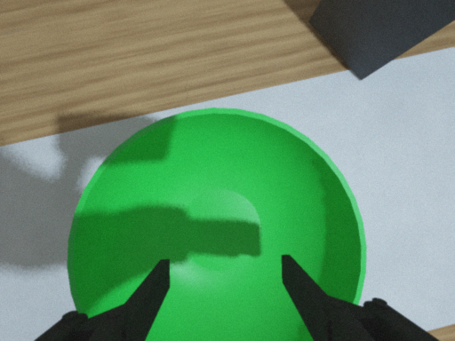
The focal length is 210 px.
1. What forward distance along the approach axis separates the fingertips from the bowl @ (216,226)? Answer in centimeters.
about 3.6 centimeters
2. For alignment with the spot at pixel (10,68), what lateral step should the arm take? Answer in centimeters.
left by 16.4 centimeters
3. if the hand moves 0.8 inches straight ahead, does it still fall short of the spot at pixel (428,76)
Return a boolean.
true
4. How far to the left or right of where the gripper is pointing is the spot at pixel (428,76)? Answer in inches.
right by 6.5 inches
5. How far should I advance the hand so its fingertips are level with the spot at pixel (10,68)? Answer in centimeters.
about 3.8 centimeters
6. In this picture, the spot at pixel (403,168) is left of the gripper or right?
right
